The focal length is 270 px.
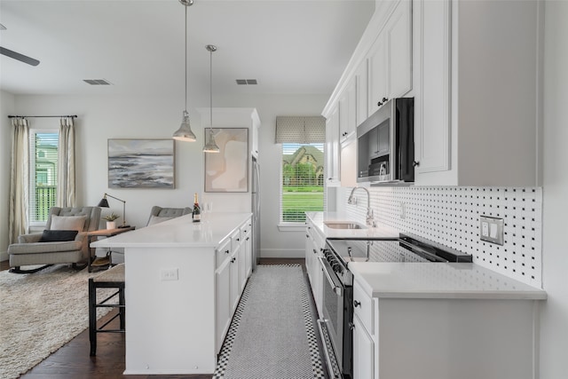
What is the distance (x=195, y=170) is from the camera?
498cm

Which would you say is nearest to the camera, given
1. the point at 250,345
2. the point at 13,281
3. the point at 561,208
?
the point at 561,208

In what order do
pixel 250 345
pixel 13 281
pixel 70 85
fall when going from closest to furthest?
pixel 250 345 < pixel 13 281 < pixel 70 85

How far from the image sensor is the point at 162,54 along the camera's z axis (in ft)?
11.2

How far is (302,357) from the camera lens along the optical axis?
204cm

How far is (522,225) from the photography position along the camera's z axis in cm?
108

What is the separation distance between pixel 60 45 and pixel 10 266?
3.42 meters

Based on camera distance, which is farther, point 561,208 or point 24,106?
point 24,106

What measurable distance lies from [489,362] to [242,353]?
1.63 m

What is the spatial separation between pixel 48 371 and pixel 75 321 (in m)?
0.73

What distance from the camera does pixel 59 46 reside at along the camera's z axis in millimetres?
3262

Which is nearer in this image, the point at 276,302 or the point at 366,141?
the point at 366,141

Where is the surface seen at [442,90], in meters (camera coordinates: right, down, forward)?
(0.64, -0.40, 1.09)

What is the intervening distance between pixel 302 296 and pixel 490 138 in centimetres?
259

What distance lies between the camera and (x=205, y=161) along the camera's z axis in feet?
13.2

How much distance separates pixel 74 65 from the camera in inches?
148

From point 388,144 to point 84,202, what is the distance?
217 inches

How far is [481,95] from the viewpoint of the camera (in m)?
1.01

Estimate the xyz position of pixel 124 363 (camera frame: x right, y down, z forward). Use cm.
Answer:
(-117, 128, 199)

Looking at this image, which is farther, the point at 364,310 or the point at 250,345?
the point at 250,345

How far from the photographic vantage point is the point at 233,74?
398 cm

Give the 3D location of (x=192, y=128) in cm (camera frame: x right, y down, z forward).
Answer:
(-167, -112, 494)

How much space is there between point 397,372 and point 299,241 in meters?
3.87
